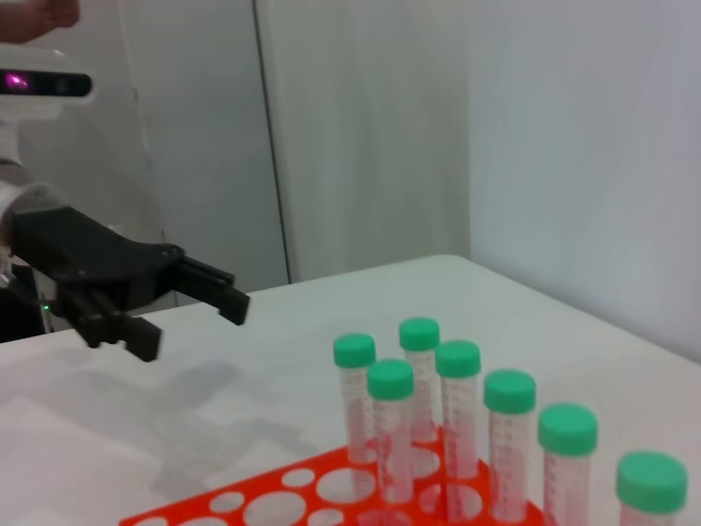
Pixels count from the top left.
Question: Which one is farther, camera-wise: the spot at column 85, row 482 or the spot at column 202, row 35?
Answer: The spot at column 202, row 35.

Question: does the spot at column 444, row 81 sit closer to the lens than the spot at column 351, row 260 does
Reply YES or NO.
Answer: YES.

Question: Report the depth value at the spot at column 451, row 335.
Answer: 65.0 centimetres.

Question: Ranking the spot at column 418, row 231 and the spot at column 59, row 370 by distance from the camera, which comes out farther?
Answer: The spot at column 418, row 231.

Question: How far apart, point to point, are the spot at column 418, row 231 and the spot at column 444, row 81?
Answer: 25.8 centimetres.

